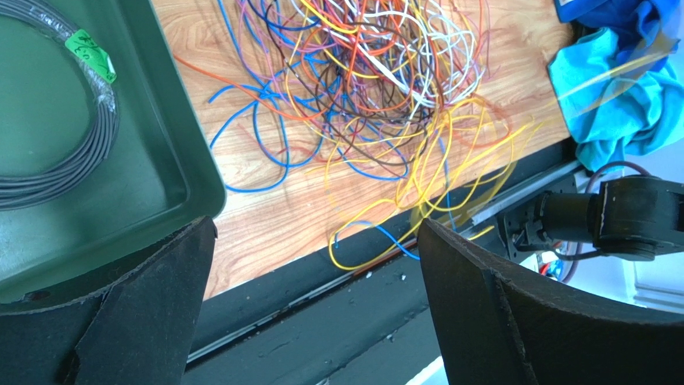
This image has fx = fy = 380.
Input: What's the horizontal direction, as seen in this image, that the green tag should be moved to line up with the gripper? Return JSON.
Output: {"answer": "right"}
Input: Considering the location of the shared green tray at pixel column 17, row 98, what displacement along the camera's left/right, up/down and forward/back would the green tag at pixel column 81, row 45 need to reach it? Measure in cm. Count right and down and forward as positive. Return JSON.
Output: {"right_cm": -3.2, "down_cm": 3.1, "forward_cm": -0.6}
